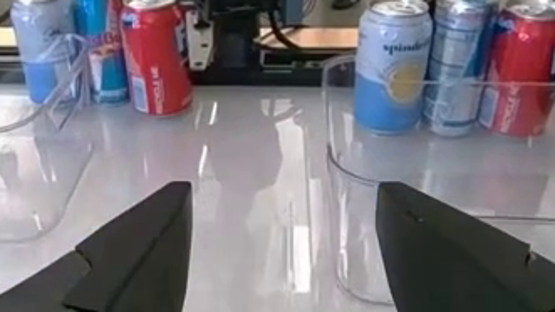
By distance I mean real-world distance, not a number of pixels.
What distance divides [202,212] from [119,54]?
21.8 centimetres

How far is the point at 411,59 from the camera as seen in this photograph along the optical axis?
19.68 inches

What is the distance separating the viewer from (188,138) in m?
0.540

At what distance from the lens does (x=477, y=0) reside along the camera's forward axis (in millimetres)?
484

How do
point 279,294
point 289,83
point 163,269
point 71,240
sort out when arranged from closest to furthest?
1. point 163,269
2. point 279,294
3. point 71,240
4. point 289,83

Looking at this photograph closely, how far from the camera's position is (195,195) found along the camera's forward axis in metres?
0.467

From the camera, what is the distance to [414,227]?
0.299ft

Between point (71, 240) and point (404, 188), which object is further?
point (71, 240)

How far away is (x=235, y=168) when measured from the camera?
1.641 feet

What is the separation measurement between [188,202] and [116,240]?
2.2cm

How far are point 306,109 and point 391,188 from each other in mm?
488

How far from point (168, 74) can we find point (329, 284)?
0.277m

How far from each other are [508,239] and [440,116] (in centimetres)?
47.0

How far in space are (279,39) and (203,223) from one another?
0.308 m

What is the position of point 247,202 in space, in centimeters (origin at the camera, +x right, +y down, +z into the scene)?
(-2.6, 3.8, 46.1)

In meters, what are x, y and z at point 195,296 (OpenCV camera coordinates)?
(-0.057, 0.095, 0.377)

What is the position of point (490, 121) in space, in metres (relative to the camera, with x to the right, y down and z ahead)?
(0.205, -0.034, 0.536)

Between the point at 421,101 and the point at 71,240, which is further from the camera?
the point at 421,101

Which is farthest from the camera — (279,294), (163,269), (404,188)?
(279,294)

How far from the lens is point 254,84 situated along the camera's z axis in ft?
2.079

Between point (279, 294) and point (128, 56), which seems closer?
point (279, 294)

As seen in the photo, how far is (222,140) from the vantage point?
53.8cm

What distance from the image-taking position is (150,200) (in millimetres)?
95
